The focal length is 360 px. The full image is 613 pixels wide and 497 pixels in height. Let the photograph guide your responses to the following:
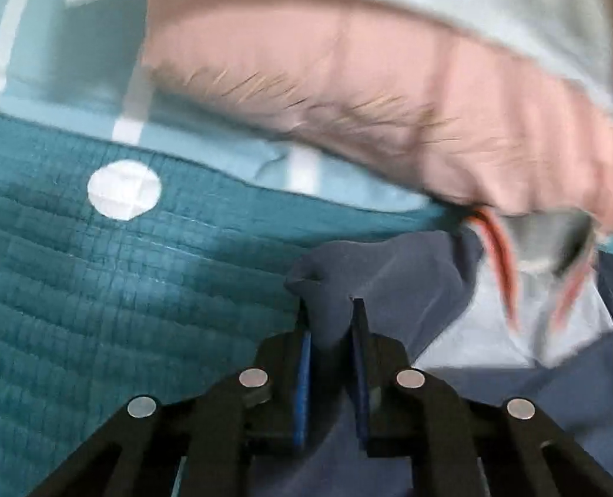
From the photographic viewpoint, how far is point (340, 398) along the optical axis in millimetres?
108

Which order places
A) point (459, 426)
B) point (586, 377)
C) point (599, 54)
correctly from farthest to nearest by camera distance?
point (586, 377) > point (599, 54) > point (459, 426)

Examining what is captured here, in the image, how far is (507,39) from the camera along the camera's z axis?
124mm

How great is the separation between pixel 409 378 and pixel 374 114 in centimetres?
10.8

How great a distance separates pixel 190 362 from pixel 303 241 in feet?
0.29

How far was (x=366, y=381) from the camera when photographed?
80 millimetres

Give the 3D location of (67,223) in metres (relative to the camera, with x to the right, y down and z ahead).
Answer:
(-0.126, -0.011, 0.160)

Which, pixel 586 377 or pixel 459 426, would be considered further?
pixel 586 377

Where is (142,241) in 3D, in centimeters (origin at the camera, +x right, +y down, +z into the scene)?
(-8.3, -0.2, 17.1)

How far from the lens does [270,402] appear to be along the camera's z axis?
0.253 ft

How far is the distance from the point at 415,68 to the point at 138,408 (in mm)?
148

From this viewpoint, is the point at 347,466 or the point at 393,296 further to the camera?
the point at 393,296

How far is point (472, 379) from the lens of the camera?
0.17m

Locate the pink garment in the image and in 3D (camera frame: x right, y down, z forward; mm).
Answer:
(389,87), at (33, -65, 134)

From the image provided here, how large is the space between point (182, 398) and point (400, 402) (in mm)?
115

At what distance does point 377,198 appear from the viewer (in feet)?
0.70

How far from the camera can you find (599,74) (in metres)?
0.14

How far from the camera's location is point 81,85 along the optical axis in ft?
0.51
